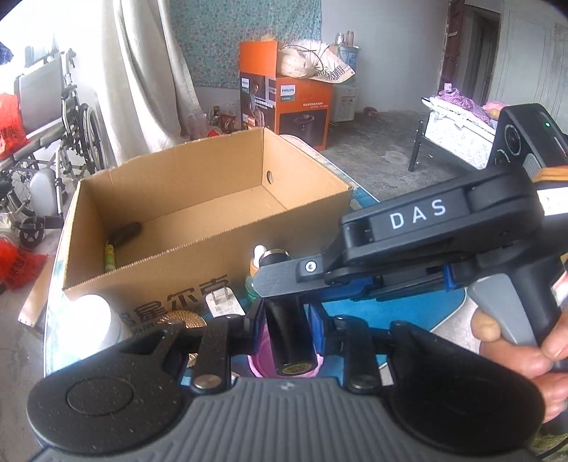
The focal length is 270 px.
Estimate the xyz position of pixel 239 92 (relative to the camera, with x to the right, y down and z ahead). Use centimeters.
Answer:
(-36.6, -117.5, 182.4)

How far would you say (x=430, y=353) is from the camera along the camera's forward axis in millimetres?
67

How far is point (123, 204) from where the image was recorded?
359 millimetres

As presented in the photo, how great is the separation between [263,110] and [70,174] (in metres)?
1.131

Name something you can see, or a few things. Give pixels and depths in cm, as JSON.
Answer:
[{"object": "box", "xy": [220, 256], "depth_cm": 24.2}]

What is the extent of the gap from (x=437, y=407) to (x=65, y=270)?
0.896ft

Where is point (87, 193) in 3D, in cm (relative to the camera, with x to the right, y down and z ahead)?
(-29.5, -7.2, 30.9)

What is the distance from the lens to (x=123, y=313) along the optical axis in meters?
0.219

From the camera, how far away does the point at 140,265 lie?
0.198 meters

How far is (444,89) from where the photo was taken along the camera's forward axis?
47.29 inches

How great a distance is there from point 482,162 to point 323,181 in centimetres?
136.1

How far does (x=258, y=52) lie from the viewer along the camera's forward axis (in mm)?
1226

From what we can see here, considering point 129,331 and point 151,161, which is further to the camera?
point 151,161

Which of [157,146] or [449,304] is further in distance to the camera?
[157,146]

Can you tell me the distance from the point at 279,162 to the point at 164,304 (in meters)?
0.276

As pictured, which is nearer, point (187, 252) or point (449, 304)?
point (187, 252)

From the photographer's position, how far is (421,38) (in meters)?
2.180

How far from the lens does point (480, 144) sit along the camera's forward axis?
1084 mm
